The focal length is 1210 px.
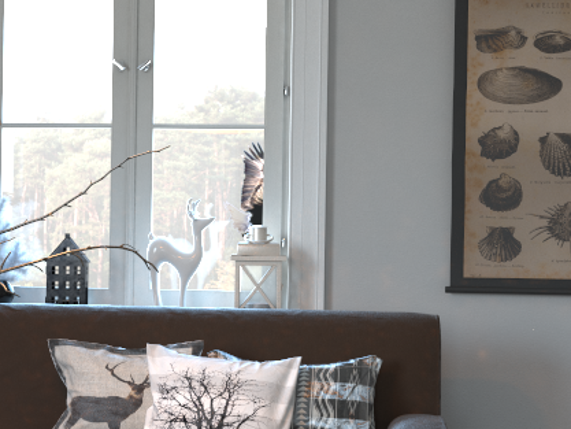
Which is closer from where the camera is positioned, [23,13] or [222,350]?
[222,350]

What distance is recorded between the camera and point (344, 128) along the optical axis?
14.2 ft

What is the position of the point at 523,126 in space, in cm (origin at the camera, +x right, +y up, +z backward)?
(82, 30, -425)

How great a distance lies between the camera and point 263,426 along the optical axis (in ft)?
11.1

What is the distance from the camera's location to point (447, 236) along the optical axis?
4.30m

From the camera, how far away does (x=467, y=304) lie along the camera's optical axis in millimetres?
4285

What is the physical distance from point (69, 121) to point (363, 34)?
1.12 meters

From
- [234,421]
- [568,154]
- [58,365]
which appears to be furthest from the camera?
[568,154]

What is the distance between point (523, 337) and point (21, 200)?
1.89 m

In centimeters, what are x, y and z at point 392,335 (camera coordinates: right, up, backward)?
(32, -37, -370)

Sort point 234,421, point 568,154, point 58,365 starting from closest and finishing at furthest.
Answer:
point 234,421, point 58,365, point 568,154

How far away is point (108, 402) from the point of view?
3.49m

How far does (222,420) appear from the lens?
3375mm

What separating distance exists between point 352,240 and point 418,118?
0.49 meters

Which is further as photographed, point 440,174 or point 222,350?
point 440,174

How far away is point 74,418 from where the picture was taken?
11.6ft

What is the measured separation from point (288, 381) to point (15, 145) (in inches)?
63.3

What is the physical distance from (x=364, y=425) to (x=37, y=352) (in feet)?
3.45

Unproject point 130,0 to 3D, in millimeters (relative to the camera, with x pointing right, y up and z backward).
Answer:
(-567, 781, -4448)

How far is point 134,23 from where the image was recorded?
175 inches

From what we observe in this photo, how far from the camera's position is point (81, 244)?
14.6 feet

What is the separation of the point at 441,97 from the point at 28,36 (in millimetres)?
1534

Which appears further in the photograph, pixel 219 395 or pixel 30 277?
pixel 30 277
